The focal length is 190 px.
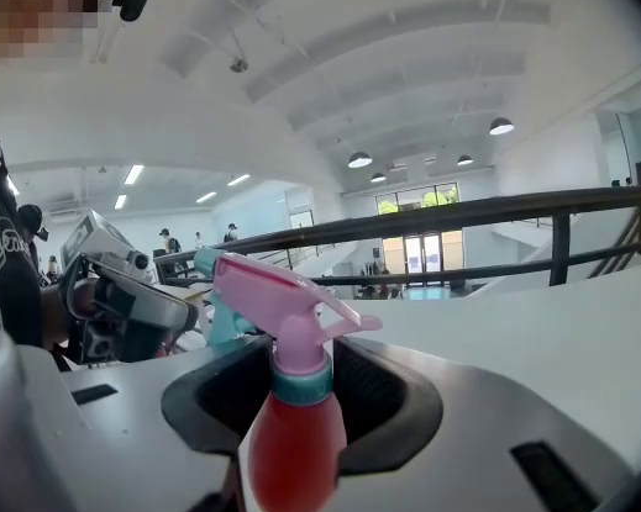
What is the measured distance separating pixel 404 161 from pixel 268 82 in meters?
5.681

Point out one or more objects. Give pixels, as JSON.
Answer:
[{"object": "spray bottle", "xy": [285, 455]}]

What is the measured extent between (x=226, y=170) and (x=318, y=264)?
3.853m

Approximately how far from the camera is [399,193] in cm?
719.2

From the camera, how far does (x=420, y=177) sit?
21.632 feet

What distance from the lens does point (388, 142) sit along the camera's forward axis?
19.775 ft

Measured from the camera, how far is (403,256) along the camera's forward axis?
287.20 inches

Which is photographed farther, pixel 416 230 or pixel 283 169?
pixel 283 169

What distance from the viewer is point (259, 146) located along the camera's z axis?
13.604 feet

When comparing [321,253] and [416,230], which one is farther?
[321,253]

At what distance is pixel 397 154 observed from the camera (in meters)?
6.531

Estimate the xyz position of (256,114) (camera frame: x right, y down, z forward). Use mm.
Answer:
(-1518, -3477, 3693)

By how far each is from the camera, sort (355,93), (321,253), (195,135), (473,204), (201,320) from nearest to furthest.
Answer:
(473,204) → (201,320) → (195,135) → (355,93) → (321,253)

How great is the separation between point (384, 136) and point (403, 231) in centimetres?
670.5

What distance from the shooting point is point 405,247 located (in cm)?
720.4

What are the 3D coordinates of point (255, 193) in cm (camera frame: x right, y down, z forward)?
(-250.8, -243.5, 668.0)

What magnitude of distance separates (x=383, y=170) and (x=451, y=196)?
3.113 metres

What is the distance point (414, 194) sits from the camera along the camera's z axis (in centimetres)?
710.1
